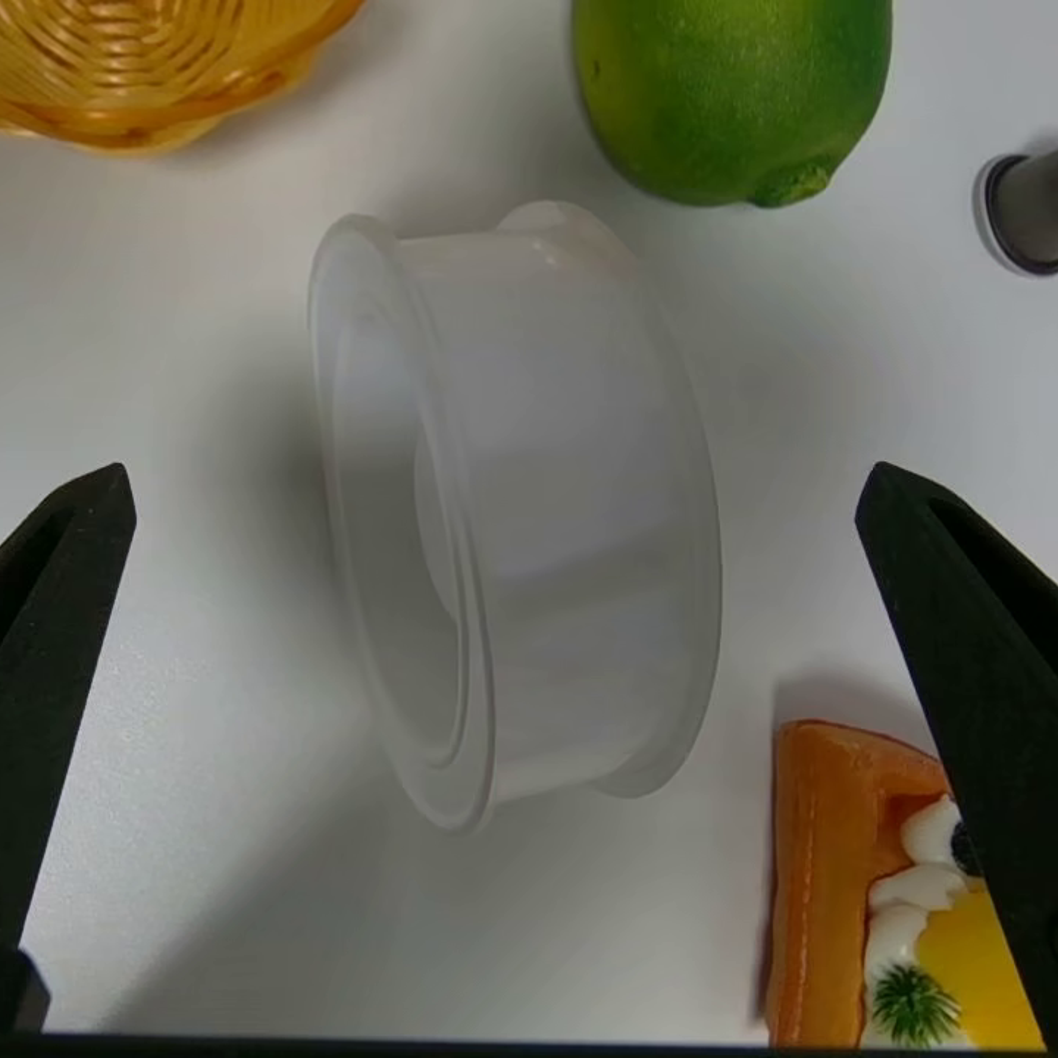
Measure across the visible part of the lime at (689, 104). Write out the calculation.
Real size ≈ 6.2 cm
Edge pixels: (582, 104), (879, 104)
Size in pixels = 879 − 582 = 297 px
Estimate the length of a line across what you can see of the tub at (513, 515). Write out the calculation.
Real size ≈ 8.7 cm
Edge pixels: (487, 230), (557, 790)
Size in pixels = √((557 − 487)² + (790 − 230)²) = 564 px
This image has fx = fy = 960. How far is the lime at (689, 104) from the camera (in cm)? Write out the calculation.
Distance from the camera = focal length × real size ÷ size in pixels = 960 × 6.2 ÷ 297 = 20.0 cm
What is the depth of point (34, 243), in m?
0.207
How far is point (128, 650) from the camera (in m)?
0.209
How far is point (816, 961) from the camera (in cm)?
22.2
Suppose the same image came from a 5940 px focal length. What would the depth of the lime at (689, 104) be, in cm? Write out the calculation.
Distance from the camera = focal length × real size ÷ size in pixels = 5940 × 6.2 ÷ 297 = 124.0 cm
